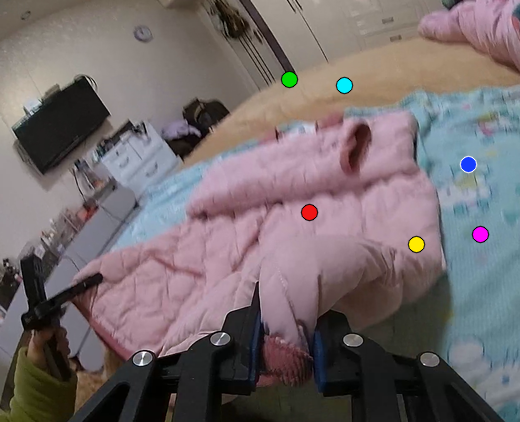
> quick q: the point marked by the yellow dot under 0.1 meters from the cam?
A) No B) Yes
A) No
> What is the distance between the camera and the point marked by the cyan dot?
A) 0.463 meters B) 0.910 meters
B) 0.910 meters
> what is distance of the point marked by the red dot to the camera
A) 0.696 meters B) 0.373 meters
B) 0.373 meters
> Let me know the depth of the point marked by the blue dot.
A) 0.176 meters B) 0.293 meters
B) 0.293 meters
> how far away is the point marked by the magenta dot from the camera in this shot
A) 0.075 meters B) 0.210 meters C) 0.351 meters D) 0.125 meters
B) 0.210 meters
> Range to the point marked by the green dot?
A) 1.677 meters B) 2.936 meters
A) 1.677 meters
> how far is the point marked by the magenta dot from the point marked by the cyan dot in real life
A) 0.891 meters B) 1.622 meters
A) 0.891 meters
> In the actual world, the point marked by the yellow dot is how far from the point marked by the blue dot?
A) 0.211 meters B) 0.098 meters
A) 0.211 meters
